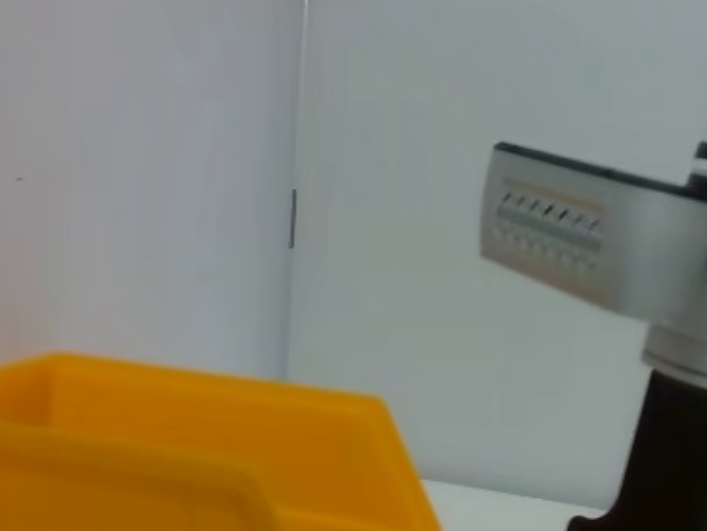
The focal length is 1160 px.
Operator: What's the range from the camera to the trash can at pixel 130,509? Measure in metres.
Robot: The camera is 0.426 m from the trash can at pixel 130,509.
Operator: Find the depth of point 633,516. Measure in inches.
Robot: Depth: 16.0 in.
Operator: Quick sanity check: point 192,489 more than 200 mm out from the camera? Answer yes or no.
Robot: Yes.
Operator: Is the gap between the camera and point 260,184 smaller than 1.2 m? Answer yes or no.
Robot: Yes.
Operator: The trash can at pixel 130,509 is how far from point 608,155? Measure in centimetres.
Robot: I get 45.8 cm.
